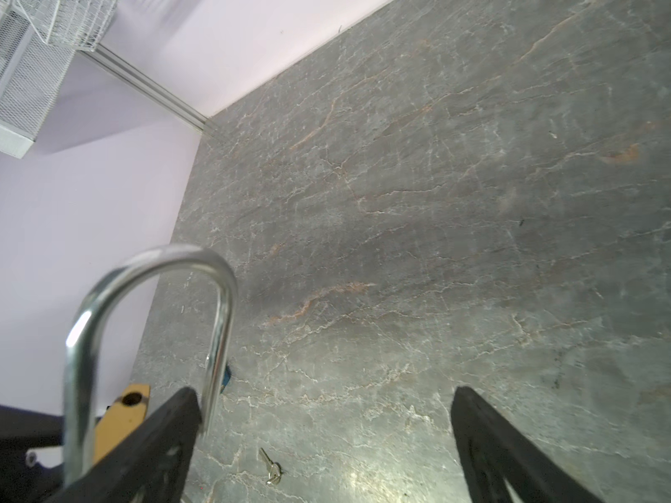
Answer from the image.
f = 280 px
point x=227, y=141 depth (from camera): 25 in.
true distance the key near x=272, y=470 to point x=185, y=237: 19 in.
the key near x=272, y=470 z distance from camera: 13 in.
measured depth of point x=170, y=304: 23 in.
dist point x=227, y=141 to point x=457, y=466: 27 in.
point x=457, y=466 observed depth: 9 in.
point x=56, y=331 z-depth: 22 in.
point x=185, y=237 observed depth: 25 in.
